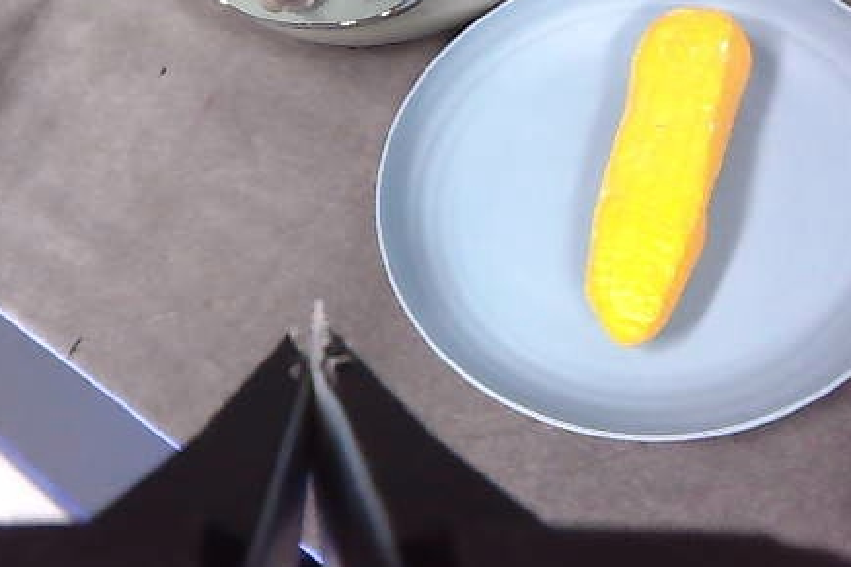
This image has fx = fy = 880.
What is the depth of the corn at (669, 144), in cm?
33.2
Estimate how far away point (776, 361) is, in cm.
29.5
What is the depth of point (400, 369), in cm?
35.3
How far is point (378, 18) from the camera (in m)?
0.377
